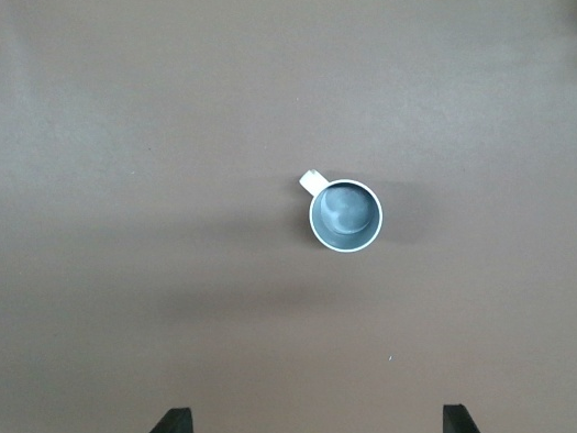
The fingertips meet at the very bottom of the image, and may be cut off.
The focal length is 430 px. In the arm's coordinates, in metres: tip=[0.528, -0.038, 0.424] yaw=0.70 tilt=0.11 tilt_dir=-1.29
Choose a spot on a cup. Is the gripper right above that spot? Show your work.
Cup: at (346, 209)
Where the gripper would land: (348, 244)
Error right in the picture: about -0.005 m
Error up in the picture: about 0.037 m
Picture right, in the arm's axes = (cos(yaw), sin(yaw)) = (cos(0.70), sin(0.70)) = (0.765, 0.644)
Picture up, in the arm's axes = (-sin(yaw), cos(yaw)) = (-0.644, 0.765)
Move = error right * picture right + error up * picture up = -0.005 * (0.765, 0.644) + 0.037 * (-0.644, 0.765) = (-0.028, 0.025) m
Target = tip + move = (0.528, -0.038) + (-0.028, 0.025) = (0.500, -0.013) m
Distance to move = sqrt((-0.028)^2 + 0.025^2) = 0.038 m
Lined up (within 0.02 m)? 0.038 >= 0.02, so no
